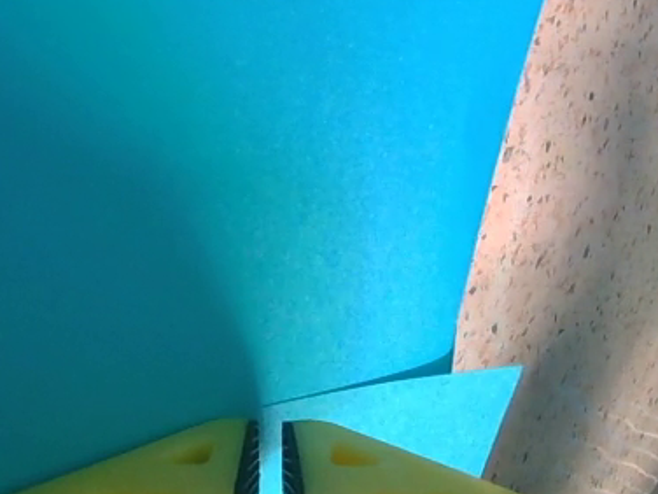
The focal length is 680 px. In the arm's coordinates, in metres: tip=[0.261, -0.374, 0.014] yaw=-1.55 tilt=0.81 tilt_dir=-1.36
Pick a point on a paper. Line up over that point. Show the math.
Paper: pixel (174, 79)
Spot straight below the gripper: (242, 432)
Error right in the picture: about -0.008 m
Error up in the picture: about 0.051 m
Picture right, in the arm's axes = (cos(yaw), sin(yaw)) = (cos(-1.55), sin(-1.55)) = (0.021, -1.000)
Picture up, in the arm's axes = (-sin(yaw), cos(yaw)) = (1.000, 0.021)
Move = error right * picture right + error up * picture up = -0.008 * (0.021, -1.000) + 0.051 * (1.000, 0.021) = (0.051, 0.009) m
New position = tip + move = (0.261, -0.374) + (0.051, 0.009) = (0.312, -0.365) m
Length of the move = sqrt(0.051^2 + 0.009^2) = 0.052 m
Lined up before the move (within 0.02 m)? 0.052 >= 0.02, so no
